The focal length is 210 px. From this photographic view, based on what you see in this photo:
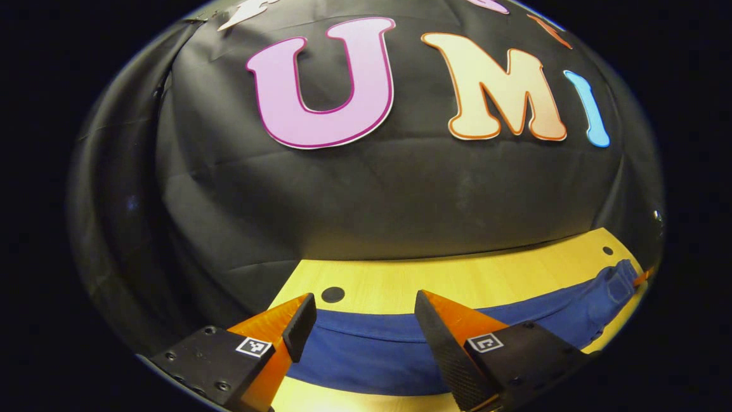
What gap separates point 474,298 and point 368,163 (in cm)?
23.5

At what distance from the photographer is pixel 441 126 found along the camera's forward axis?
0.181 meters

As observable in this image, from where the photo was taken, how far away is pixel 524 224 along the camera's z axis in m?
0.228

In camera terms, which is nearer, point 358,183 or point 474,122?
point 474,122

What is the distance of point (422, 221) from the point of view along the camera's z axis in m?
0.250

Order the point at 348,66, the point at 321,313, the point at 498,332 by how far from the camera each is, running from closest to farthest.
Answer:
the point at 498,332
the point at 348,66
the point at 321,313

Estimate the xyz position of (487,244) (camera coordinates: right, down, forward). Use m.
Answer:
(0.181, 0.064, 0.258)

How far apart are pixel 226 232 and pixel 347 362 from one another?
0.321 m

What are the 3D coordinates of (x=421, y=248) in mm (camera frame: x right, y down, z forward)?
(80, 69, 279)

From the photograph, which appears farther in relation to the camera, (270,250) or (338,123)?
(270,250)

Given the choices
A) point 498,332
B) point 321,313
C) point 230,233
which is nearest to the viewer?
point 498,332

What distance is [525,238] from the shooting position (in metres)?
0.241

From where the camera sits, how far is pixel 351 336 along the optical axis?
7.26 inches

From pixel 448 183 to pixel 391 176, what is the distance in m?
0.065

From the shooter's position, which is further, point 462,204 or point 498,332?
point 462,204

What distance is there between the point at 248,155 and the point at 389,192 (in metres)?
0.196

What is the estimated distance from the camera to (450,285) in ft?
0.796

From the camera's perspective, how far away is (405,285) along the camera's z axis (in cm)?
26.1

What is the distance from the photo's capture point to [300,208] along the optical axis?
0.268 m

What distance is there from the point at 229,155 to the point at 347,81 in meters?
0.201

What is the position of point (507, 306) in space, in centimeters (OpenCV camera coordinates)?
(17.9, 14.1, 17.9)

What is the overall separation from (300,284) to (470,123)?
33.8 cm

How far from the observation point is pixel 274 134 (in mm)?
215
